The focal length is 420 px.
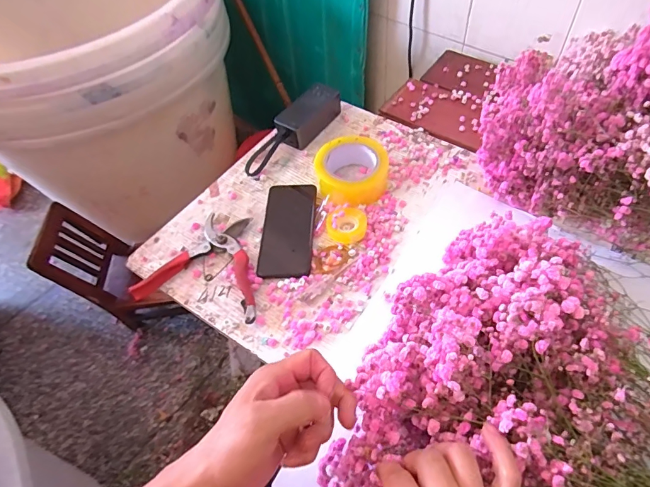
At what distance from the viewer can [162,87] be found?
3.107 feet

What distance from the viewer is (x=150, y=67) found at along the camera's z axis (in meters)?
0.895

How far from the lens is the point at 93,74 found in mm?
827

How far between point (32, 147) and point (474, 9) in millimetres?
984

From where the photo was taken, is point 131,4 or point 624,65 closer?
point 624,65

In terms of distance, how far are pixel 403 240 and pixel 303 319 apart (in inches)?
7.39

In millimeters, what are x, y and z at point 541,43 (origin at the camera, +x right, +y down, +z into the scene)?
(431, -400, 789)

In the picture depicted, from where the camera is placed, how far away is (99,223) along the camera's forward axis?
3.808ft

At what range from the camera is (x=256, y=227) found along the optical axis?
64.7 cm

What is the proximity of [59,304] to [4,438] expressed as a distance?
2.987ft

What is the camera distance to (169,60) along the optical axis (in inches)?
36.25

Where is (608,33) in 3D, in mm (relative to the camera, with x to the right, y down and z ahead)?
(492, -365, 676)

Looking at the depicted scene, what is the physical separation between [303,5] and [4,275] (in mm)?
1282

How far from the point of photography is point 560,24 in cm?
74.9

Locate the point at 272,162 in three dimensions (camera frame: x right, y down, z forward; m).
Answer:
(-0.088, -0.140, 0.733)

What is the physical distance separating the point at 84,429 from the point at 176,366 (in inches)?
9.91

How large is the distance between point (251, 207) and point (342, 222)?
0.500ft

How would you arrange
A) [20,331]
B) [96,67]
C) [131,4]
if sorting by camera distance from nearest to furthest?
[96,67], [20,331], [131,4]

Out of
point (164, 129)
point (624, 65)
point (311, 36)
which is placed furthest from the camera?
point (311, 36)

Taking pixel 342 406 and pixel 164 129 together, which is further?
pixel 164 129

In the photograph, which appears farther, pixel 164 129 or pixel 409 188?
pixel 164 129

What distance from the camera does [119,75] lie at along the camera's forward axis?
857 millimetres

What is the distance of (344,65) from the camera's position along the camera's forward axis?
3.717ft
